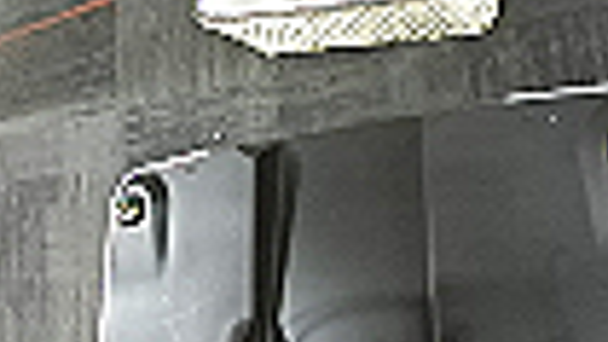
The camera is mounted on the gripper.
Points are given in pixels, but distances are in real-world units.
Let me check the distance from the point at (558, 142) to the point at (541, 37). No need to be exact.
32 centimeters

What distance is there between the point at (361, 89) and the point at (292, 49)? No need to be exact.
14 centimeters

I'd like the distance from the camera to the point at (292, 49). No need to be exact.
81 centimeters

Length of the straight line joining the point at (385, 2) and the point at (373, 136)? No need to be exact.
18 centimeters

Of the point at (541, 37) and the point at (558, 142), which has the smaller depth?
the point at (558, 142)

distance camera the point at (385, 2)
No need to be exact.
59 centimeters

